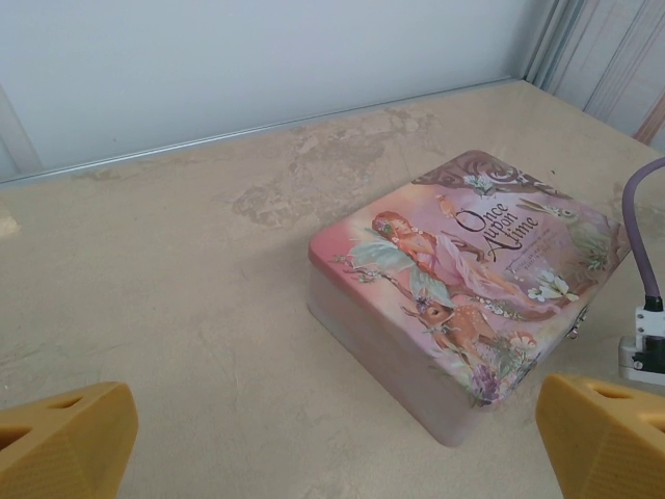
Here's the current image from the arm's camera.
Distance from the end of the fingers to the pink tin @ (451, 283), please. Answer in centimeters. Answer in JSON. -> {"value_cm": 23.0}
